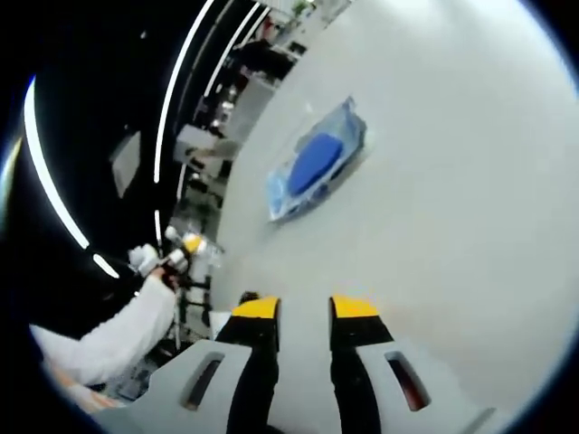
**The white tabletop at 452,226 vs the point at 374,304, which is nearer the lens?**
That would be the white tabletop at 452,226.

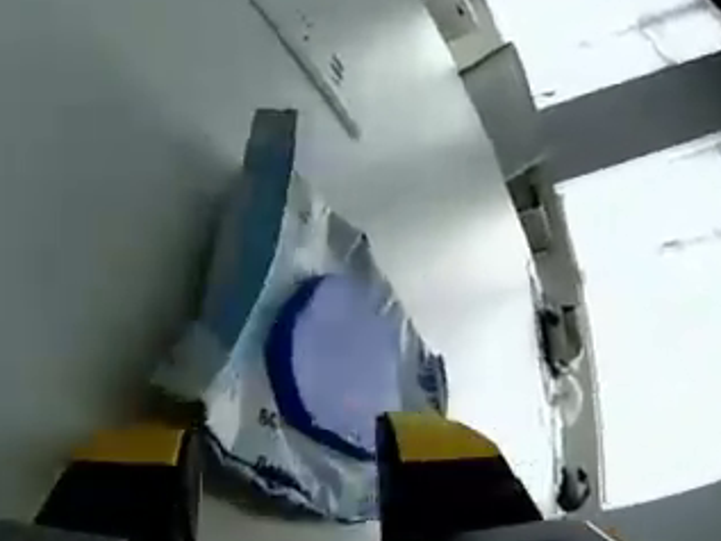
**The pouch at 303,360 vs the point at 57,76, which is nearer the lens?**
That would be the point at 57,76.

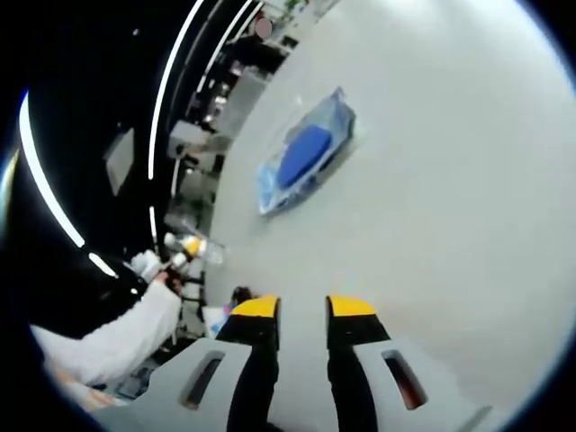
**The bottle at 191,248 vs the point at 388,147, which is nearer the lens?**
That would be the point at 388,147.

